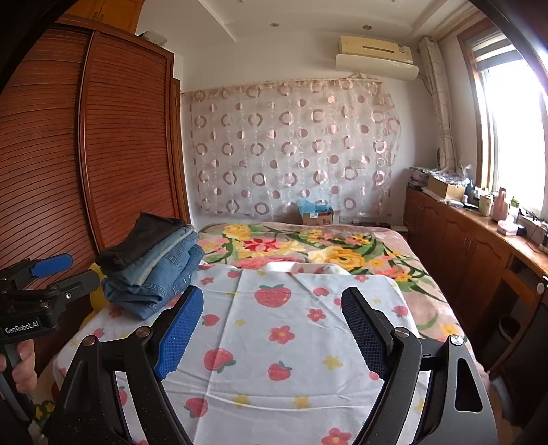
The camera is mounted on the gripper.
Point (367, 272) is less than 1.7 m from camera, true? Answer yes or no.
yes

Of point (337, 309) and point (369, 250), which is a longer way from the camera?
Probably point (369, 250).

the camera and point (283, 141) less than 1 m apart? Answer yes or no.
no

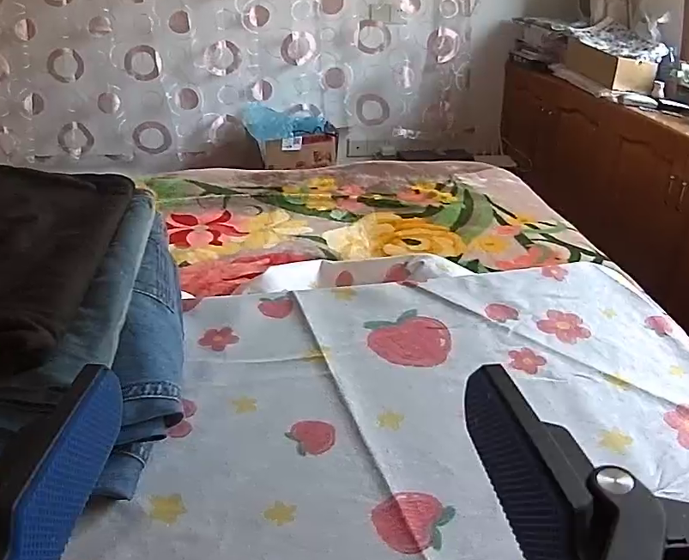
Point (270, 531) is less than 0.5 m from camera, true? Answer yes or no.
yes

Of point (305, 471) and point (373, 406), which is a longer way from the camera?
Probably point (373, 406).

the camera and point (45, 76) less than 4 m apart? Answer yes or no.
yes

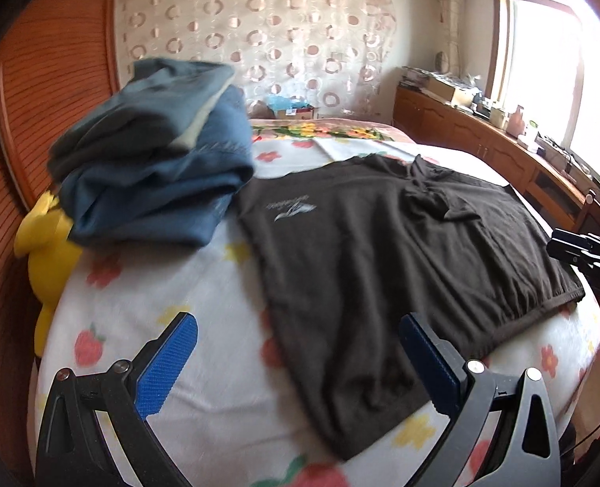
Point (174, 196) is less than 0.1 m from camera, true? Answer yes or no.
no

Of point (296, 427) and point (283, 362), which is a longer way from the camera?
Probably point (283, 362).

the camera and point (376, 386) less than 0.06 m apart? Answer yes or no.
no

